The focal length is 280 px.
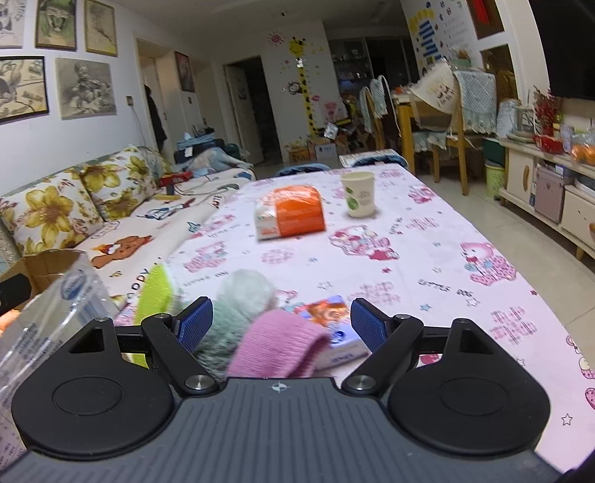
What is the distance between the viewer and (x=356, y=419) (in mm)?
45

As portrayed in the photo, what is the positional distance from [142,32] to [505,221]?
9.313ft

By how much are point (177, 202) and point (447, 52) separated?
7.532 feet

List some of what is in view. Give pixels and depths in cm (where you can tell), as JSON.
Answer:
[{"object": "small printed packet", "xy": [335, 335], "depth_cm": 18.3}, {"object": "clear plastic bag", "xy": [55, 319]}, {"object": "box", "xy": [48, 267], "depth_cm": 26.4}, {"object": "paper cup", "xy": [357, 194], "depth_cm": 41.4}]

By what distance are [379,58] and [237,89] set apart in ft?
7.363

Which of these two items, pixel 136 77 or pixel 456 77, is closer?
pixel 456 77

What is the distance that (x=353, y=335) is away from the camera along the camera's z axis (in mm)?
181

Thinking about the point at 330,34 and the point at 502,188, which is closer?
the point at 502,188

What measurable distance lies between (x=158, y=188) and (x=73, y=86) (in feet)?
2.805

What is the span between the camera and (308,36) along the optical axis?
2.909 meters

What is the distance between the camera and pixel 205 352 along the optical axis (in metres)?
0.175

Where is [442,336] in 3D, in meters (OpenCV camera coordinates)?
(0.052, 0.032, 0.077)

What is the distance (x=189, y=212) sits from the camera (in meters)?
0.954

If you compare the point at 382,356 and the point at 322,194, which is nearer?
the point at 382,356

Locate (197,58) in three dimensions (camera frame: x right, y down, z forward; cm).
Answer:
(-104.4, -217.9, 270.7)

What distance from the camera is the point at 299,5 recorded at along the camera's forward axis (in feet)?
7.463

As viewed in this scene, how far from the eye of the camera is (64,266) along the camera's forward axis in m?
0.258

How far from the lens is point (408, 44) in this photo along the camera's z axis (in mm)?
3176
